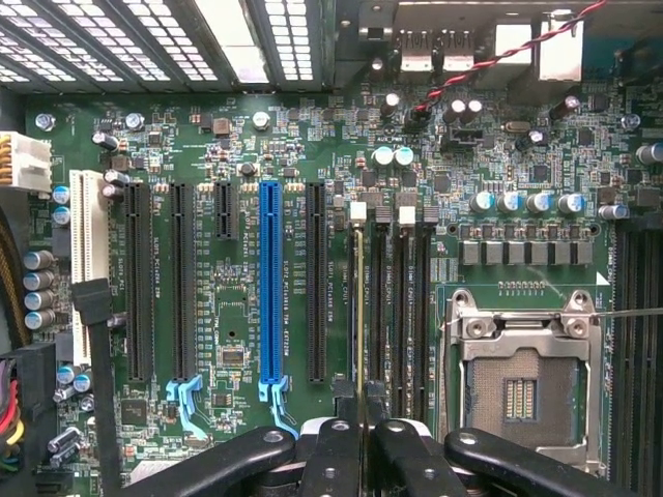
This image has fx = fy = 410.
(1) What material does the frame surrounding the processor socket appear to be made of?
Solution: Silver-coloured metal
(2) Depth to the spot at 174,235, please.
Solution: The spot at 174,235 sits about 18.5 cm away.
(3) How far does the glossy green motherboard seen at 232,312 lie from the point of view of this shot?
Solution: 19.2 cm from the camera.
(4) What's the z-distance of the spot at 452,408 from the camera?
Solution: 19.1 cm or so.
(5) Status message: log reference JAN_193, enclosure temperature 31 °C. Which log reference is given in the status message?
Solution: The log reference given is JAN_193.
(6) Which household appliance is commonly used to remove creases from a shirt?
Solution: A clothes iron
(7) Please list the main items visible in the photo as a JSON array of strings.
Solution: ["circuit board", "expansion slots", "memory slots", "processor socket", "capacitors", "cables", "black gripper"]
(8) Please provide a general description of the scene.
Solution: The photo looks onto a computer circuit board fitted inside a metal case, with expansion slots on the left and an empty processor socket on the right. A black gripper reaches in from the bottom edge, and several cables are visible around the board.
